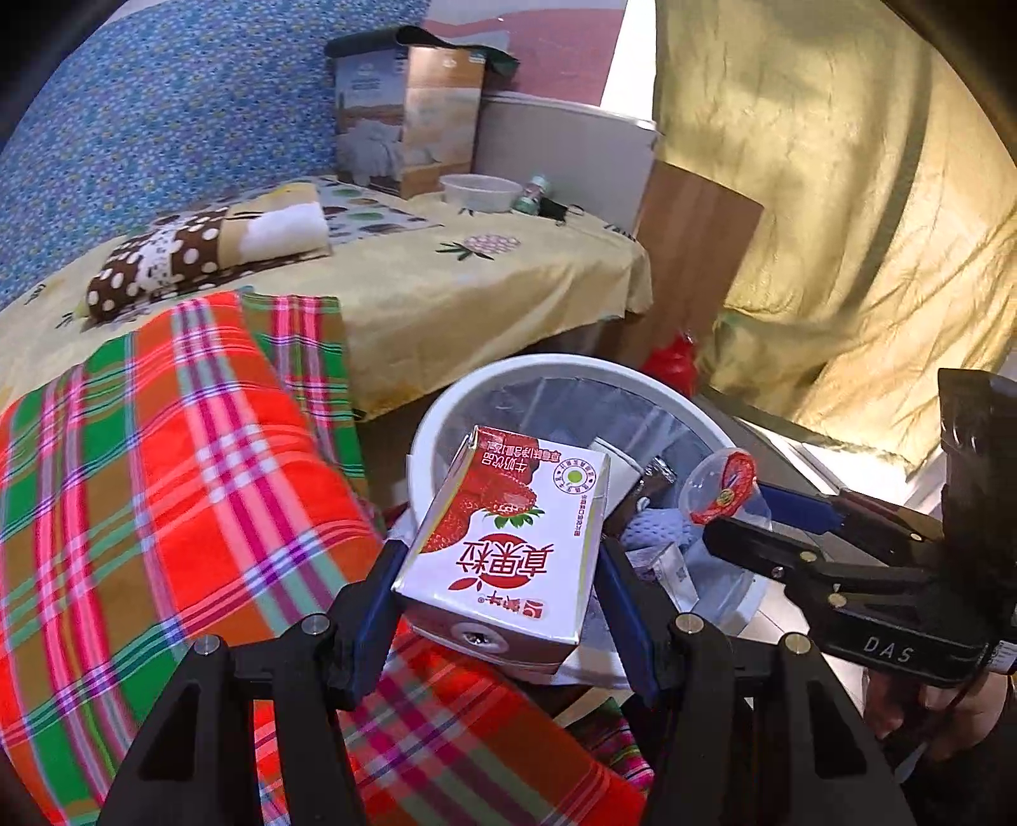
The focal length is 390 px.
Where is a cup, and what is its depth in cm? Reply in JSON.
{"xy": [722, 490], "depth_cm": 17.0}
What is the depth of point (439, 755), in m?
0.111
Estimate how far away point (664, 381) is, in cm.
94.0
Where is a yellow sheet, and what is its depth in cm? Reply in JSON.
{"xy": [477, 286], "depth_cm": 58.9}
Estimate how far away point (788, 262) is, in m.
0.687
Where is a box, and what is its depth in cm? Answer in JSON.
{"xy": [407, 121], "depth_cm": 75.6}
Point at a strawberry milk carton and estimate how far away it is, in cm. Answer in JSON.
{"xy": [509, 547], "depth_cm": 10.7}
